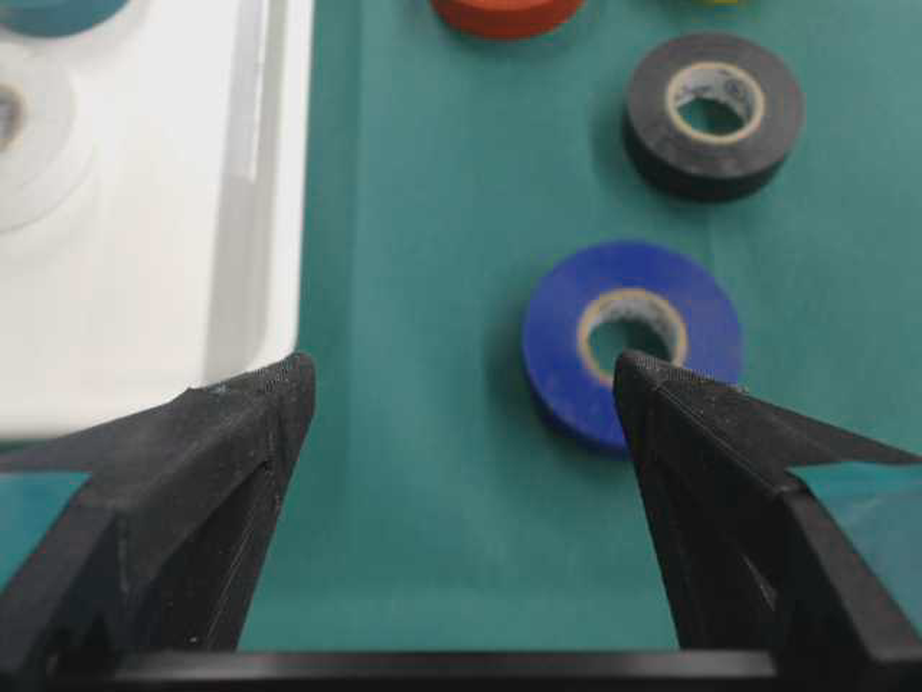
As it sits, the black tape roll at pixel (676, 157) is 1.8 centimetres tall.
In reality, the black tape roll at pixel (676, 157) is 6.4 centimetres wide.
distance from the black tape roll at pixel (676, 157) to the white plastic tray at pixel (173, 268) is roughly 19.3 centimetres
